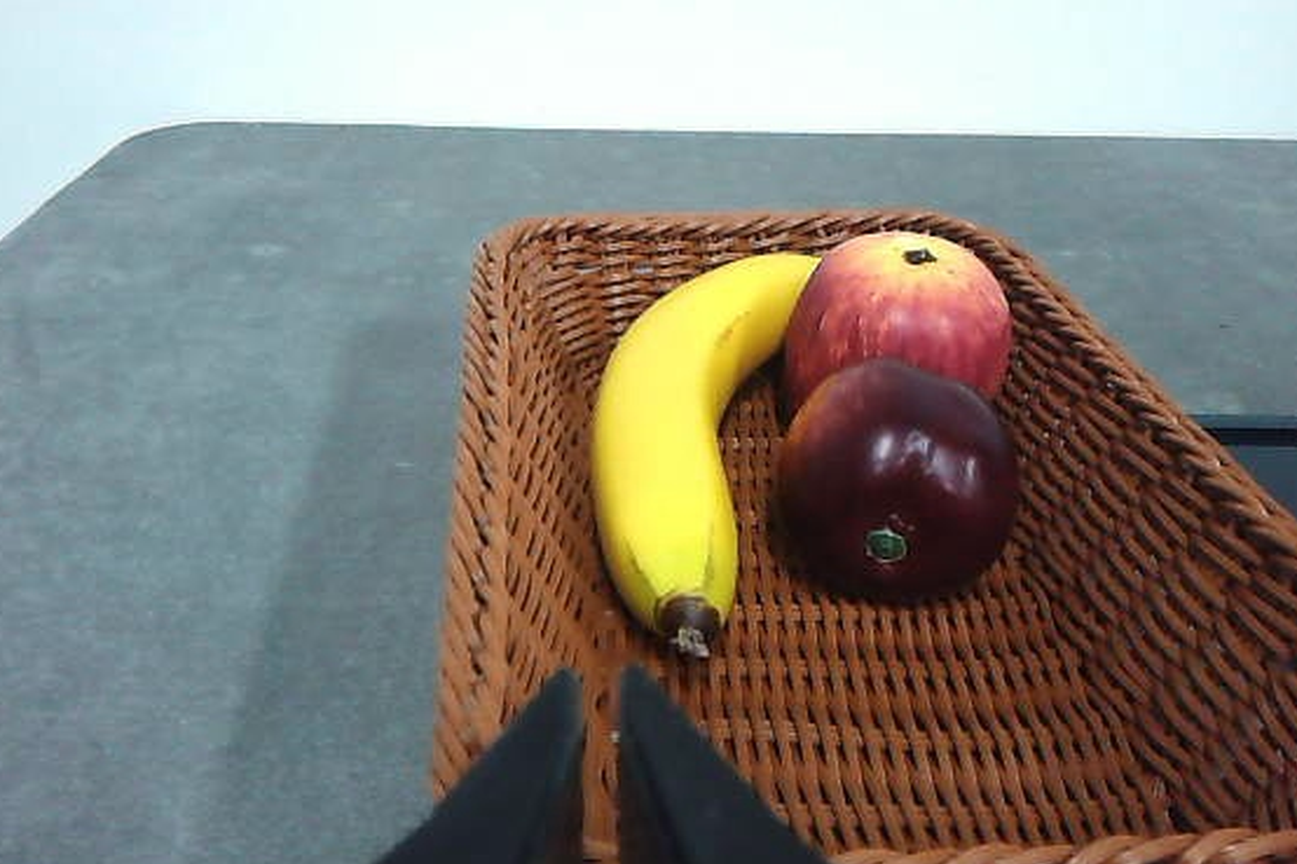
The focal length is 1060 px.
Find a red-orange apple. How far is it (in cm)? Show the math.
Position in the image: (900, 317)
Endpoints: (789, 322), (1009, 311)
Apparent span = √((1009 − 789)² + (322 − 311)²) = 220 px
Physical span ≈ 6.9 cm
Depth = focal length × physical span ÷ apparent span = 1060 × 6.9 ÷ 220 = 33.2 cm
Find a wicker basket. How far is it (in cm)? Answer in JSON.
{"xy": [1145, 652], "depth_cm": 27.1}
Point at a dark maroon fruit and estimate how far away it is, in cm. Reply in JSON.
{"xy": [890, 478], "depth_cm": 28.0}
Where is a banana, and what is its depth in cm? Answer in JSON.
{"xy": [668, 441], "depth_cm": 30.6}
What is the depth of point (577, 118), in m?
0.728
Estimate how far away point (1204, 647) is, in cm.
25.6
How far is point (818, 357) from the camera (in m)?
0.344
